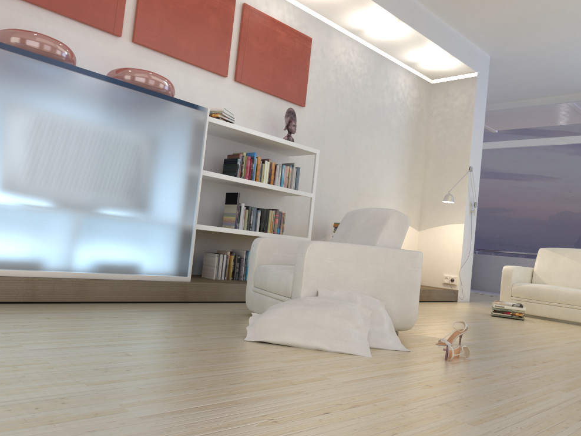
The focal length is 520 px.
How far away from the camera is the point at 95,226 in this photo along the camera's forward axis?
11.7 feet

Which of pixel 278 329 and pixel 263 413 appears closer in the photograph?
pixel 263 413

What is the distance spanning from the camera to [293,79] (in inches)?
226

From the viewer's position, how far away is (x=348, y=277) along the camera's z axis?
10.3 ft

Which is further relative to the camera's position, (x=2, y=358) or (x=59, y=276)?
(x=59, y=276)

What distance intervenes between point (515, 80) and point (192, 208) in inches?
258

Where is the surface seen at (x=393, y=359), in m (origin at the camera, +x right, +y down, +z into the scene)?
(0.53, 0.73, 2.68)

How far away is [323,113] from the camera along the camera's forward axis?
6.17m

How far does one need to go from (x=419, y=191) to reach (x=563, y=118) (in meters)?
4.28

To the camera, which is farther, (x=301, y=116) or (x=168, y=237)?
(x=301, y=116)

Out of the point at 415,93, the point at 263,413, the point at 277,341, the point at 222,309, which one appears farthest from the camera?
the point at 415,93

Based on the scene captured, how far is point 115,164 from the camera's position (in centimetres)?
365

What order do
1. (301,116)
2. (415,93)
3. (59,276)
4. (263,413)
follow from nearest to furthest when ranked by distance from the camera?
(263,413), (59,276), (301,116), (415,93)

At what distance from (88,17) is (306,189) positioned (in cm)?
288

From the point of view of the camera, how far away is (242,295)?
14.6ft

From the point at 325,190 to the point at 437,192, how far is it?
218cm

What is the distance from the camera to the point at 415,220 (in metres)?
7.66

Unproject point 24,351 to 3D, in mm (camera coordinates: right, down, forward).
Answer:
(-1052, 530, 2065)

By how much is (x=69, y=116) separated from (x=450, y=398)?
2846mm

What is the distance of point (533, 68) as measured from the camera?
25.9 ft

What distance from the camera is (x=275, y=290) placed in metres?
3.33

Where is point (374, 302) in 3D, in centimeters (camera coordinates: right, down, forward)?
(51, 51, 317)

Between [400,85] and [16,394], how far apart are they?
6.61m
